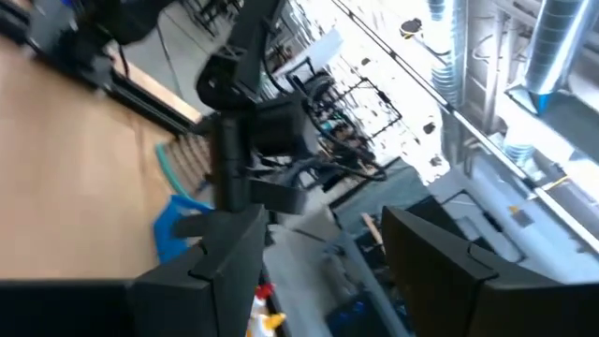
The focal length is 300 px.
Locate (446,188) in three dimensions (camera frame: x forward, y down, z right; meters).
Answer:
(4.174, 0.306, 2.047)

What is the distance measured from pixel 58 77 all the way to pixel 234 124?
33.4 cm

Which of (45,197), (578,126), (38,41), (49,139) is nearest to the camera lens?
(45,197)

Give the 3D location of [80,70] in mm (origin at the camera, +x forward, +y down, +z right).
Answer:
(491, -156, -356)

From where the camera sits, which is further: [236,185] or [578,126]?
[578,126]

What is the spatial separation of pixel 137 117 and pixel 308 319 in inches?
94.65

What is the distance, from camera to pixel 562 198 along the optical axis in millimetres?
3413

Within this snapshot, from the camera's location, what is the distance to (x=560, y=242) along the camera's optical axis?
349.6 centimetres

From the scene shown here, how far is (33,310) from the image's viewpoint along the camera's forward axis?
0.033m

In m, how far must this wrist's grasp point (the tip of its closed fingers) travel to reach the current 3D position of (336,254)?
3.593

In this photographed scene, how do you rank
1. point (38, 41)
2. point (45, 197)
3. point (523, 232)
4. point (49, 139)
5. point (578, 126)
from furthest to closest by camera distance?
1. point (523, 232)
2. point (578, 126)
3. point (38, 41)
4. point (49, 139)
5. point (45, 197)

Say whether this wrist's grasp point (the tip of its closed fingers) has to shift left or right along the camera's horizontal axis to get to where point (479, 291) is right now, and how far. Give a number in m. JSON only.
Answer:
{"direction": "right", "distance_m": 0.024}

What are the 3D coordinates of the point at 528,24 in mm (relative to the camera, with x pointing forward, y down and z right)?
(2669, -1253, 2038)

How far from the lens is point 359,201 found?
183.99 inches

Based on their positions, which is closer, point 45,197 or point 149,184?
point 45,197

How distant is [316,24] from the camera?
16.125ft

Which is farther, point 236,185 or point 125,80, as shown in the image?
point 125,80

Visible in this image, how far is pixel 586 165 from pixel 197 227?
11.503ft

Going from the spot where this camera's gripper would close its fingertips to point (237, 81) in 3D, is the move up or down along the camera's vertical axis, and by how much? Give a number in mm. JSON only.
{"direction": "up", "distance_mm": 119}

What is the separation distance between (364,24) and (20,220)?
16.664 ft

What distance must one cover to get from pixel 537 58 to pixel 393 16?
2.567 m

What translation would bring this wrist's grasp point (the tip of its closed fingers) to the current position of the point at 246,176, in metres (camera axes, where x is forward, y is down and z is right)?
(0.242, -0.007, -0.070)

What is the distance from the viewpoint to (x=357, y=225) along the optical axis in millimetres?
3346

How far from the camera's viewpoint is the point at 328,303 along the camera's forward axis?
3.067 meters

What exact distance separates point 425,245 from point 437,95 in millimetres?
4752

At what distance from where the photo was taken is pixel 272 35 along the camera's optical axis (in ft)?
1.305

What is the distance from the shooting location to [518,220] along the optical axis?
12.223 feet
